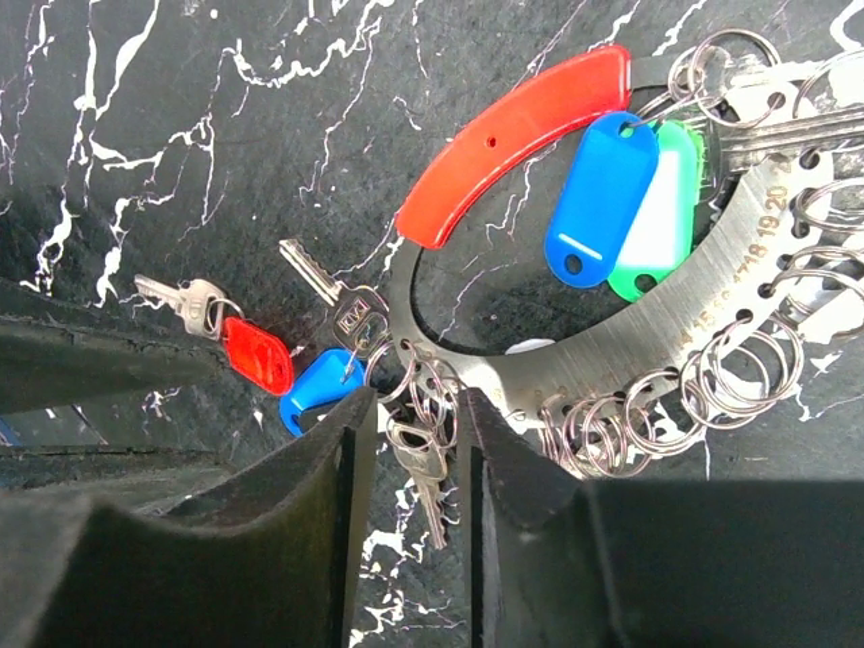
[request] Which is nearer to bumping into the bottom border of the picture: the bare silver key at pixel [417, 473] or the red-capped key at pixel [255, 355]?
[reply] The bare silver key.
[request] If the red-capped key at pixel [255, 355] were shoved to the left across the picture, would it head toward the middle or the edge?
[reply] The edge.
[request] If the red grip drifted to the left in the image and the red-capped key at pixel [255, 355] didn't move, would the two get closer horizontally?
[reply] Yes.
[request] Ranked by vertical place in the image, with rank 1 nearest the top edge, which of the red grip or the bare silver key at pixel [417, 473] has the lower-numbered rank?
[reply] The red grip.
